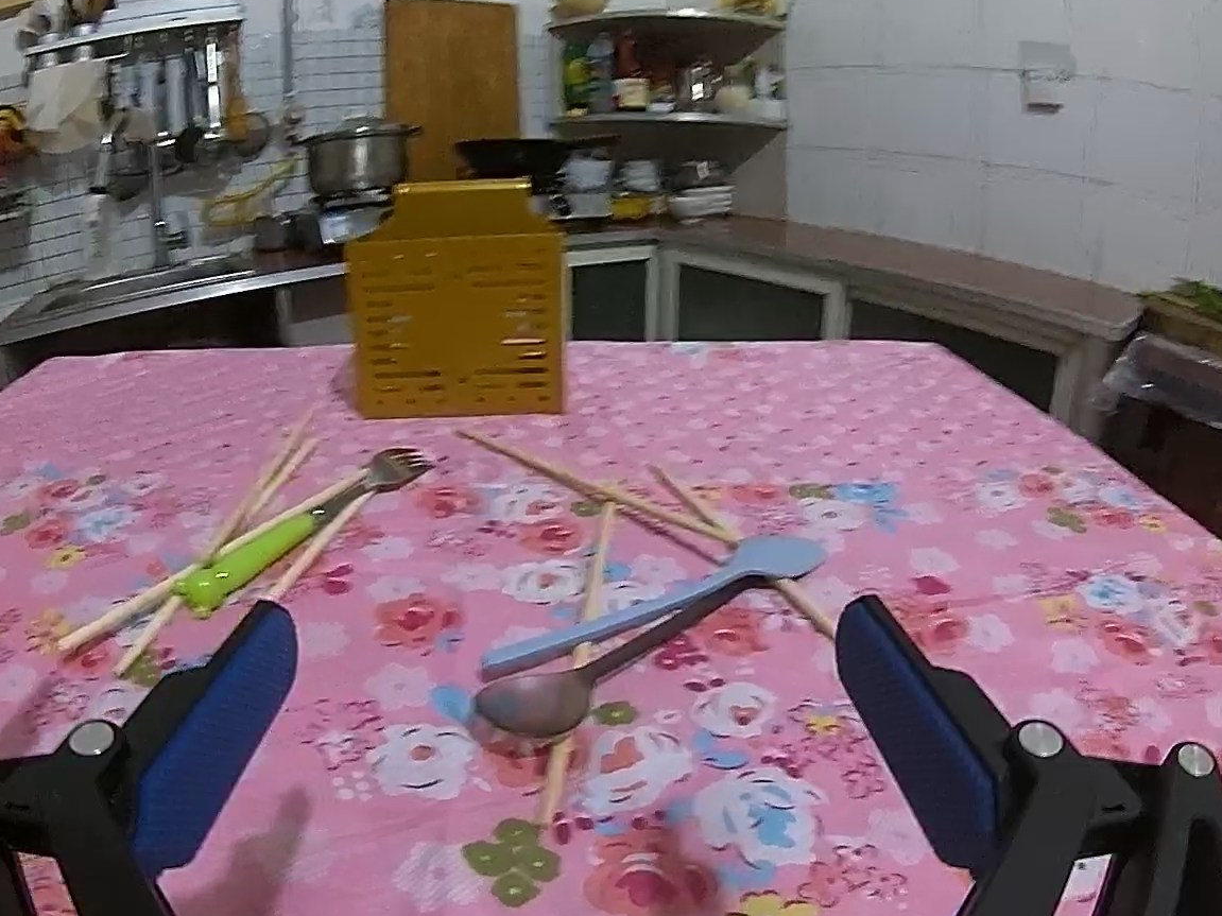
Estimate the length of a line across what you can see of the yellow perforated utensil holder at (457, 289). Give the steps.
Actual size ≈ 15.0 cm
Edge pixels: (350, 303), (562, 293)
Size in the image = √((562 − 350)² + (303 − 293)²) = 212 px
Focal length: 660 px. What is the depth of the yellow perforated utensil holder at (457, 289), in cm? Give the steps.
Depth = focal length × actual size ÷ size in the image = 660 × 15.0 ÷ 212 = 46.7 cm
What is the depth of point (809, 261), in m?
1.206
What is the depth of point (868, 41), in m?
1.465
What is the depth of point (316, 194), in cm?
134.5
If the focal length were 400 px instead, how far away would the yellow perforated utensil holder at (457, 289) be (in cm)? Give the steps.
Depth = focal length × actual size ÷ size in the image = 400 × 15.0 ÷ 212 = 28.3 cm
